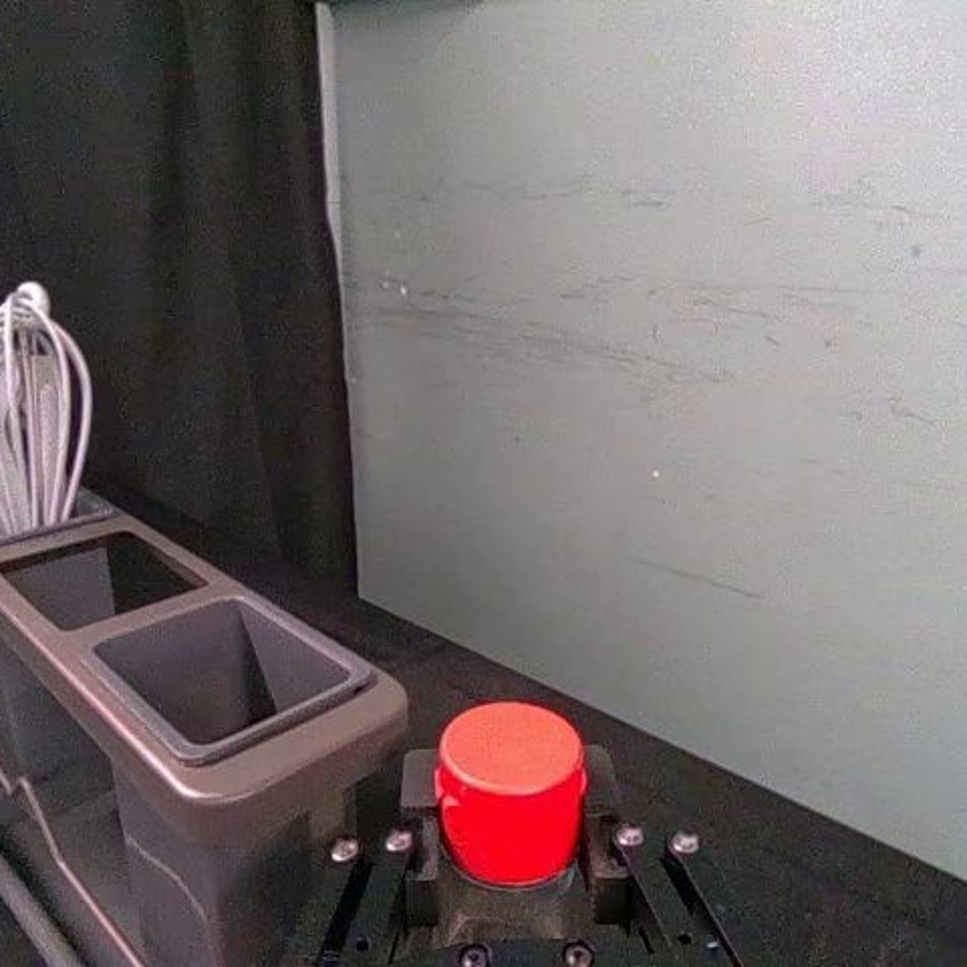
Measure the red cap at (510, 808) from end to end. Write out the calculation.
Actual size ≈ 3.0 cm
Opposite edges: (510, 704), (510, 885)
Apparent size = 885 − 704 = 181 px
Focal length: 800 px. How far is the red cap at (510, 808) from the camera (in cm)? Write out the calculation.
Distance = focal length × actual size ÷ apparent size = 800 × 3.0 ÷ 181 = 13.3 cm
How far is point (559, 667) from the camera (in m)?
0.87
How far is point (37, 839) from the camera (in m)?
0.34
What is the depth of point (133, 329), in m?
0.86
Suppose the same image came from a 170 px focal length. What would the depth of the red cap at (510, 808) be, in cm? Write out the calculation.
Distance = focal length × actual size ÷ apparent size = 170 × 3.0 ÷ 181 = 2.8 cm
